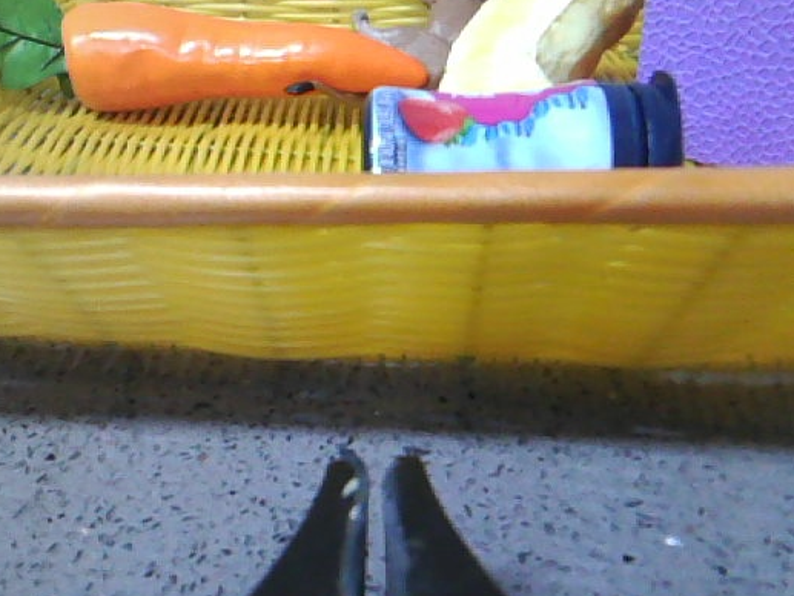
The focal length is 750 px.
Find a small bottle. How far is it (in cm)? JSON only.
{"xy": [587, 123], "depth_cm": 19.2}
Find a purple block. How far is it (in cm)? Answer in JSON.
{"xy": [751, 29], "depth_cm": 23.4}
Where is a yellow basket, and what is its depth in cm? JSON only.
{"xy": [223, 226], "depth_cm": 13.1}
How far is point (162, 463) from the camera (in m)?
0.174
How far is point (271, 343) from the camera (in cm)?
17.6
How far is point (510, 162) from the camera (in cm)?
19.2
